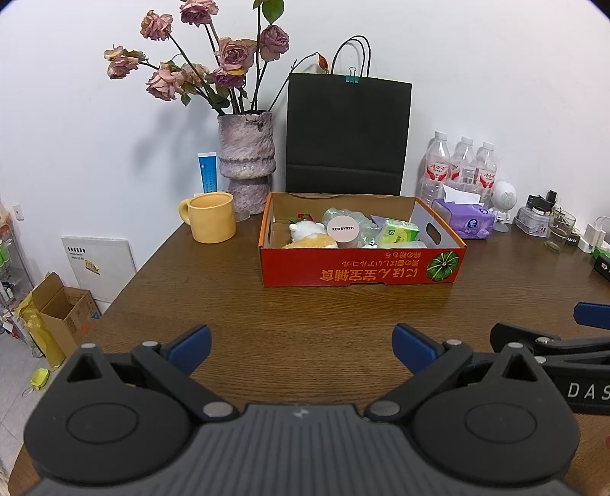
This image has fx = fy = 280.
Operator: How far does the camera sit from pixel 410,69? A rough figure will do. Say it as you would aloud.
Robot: Fifty-four centimetres
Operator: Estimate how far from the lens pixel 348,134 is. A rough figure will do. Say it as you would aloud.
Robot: Fifty-four centimetres
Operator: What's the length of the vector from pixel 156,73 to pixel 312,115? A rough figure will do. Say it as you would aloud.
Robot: Thirty-two centimetres
